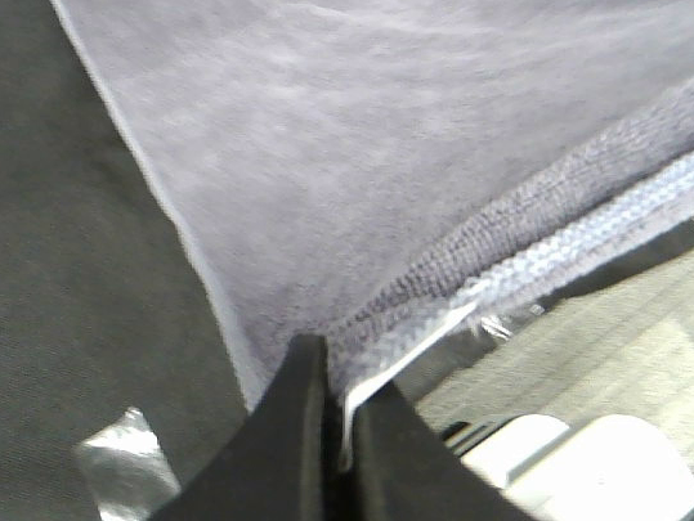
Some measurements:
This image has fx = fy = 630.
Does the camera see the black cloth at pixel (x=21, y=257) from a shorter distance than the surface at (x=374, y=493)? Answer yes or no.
no
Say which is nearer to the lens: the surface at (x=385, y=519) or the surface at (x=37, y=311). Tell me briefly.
The surface at (x=385, y=519) is closer.
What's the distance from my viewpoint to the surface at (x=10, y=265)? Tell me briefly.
It's 42.1 cm away.
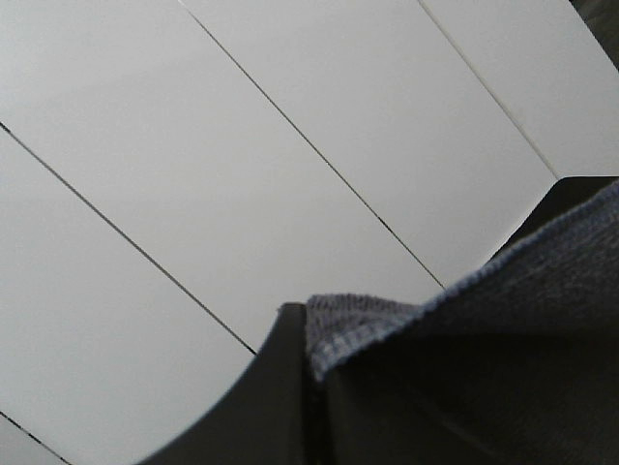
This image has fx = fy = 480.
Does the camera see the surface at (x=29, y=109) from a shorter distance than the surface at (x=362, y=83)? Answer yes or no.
yes
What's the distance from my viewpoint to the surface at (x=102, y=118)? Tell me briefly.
It's 96.6 cm away.
